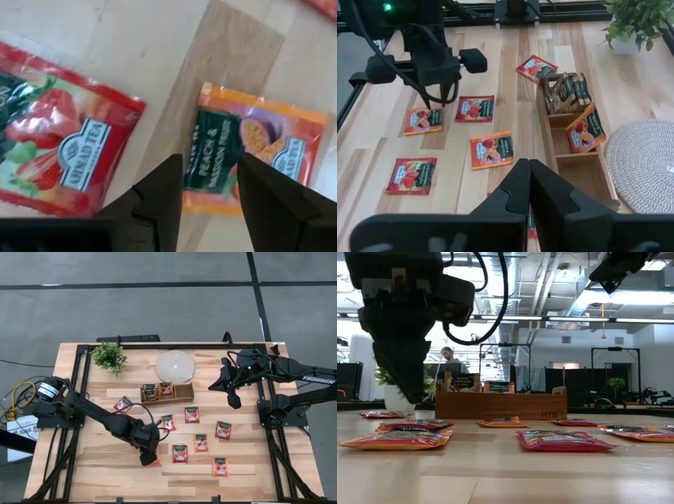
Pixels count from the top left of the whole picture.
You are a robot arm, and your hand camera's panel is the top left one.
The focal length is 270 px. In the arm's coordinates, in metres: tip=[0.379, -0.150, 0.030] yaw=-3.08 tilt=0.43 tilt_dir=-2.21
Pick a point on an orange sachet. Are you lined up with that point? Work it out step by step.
Orange sachet: at (258, 148)
Going straight down, the gripper lands at: (191, 155)
Offset right in the image ≈ 0.037 m
Offset up in the image ≈ 0.003 m
Image right, in the arm's axes = (cos(yaw), sin(yaw)) = (cos(-3.08), sin(-3.08)) = (-0.998, -0.062)
Image up, in the arm's axes = (-sin(yaw), cos(yaw)) = (0.062, -0.998)
Move = offset right × image right + offset up × image up = 0.037 × (-0.998, -0.062) + 0.003 × (0.062, -0.998) = (-0.037, -0.005) m
Goal = tip + move = (0.379, -0.150) + (-0.037, -0.005) = (0.342, -0.155) m
Distance to move = √((-0.037)² + (-0.005)²) = 0.037 m
Lined up (within 0.02 m)? 0.037 ≥ 0.02, so no
